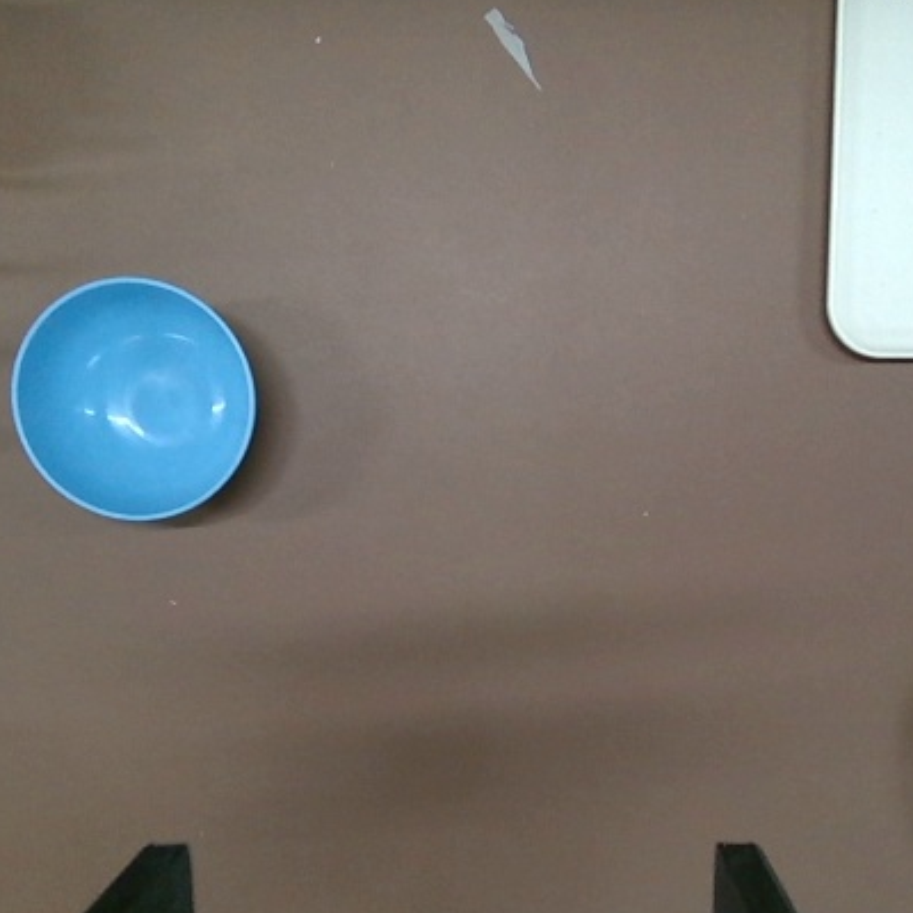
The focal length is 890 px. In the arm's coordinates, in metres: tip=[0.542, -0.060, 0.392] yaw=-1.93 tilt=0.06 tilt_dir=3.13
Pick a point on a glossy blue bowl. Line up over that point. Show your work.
Glossy blue bowl: pixel (131, 380)
Going straight down, the gripper lands at: (483, 538)
Gap right in the picture ≈ -0.208 m
Gap up in the picture ≈ 0.101 m
Picture right, in the arm's axes = (cos(yaw), sin(yaw)) = (cos(-1.93), sin(-1.93)) = (-0.352, -0.936)
Picture up, in the arm's axes = (-sin(yaw), cos(yaw)) = (0.936, -0.352)
Move = gap right × picture right + gap up × picture up = -0.208 × (-0.352, -0.936) + 0.101 × (0.936, -0.352) = (0.168, 0.159) m
New position = tip + move = (0.542, -0.060) + (0.168, 0.159) = (0.710, 0.099) m
Distance to move = √(0.168² + 0.159²) = 0.231 m
Lined up to begin with (within 0.02 m)? 0.231 ≥ 0.02, so no
